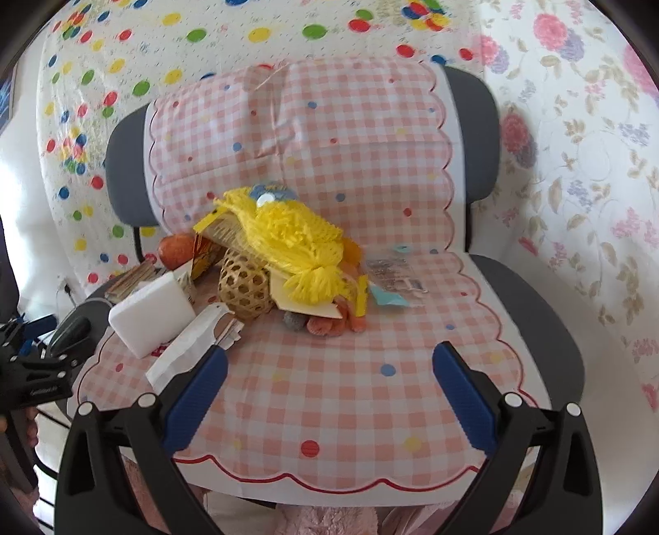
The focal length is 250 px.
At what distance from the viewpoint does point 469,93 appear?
0.307 metres

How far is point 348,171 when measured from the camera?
1.238 ft

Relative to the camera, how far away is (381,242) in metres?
0.432

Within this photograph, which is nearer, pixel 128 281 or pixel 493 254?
pixel 128 281

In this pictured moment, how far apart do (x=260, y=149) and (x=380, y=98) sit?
211 mm

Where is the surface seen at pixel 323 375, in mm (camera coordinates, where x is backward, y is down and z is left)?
(-229, 93, 5)

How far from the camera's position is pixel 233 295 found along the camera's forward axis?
26.8 cm

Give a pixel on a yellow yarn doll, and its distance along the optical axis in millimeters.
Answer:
[288,243], 237 millimeters

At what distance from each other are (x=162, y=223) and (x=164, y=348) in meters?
0.304

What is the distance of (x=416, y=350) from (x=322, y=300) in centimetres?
11.3

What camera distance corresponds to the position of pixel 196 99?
0.325m

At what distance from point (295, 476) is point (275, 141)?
1.396 ft

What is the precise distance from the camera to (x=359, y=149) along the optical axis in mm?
360

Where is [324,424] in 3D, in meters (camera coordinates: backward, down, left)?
(-0.188, 0.124, 0.004)

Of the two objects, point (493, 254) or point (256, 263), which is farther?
point (493, 254)

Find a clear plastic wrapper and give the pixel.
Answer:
(396, 276)

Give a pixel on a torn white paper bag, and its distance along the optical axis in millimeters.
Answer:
[190, 350], 231 millimeters

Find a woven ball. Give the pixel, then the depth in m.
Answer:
[243,290], 0.268 m

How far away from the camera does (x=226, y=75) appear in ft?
1.019

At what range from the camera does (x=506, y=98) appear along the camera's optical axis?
409 millimetres

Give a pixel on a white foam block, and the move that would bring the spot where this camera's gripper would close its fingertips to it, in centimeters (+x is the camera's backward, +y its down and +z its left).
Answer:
(150, 319), offset (-10.9, 1.2, 20.7)

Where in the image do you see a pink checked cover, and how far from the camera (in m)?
(330, 391), 0.215 m
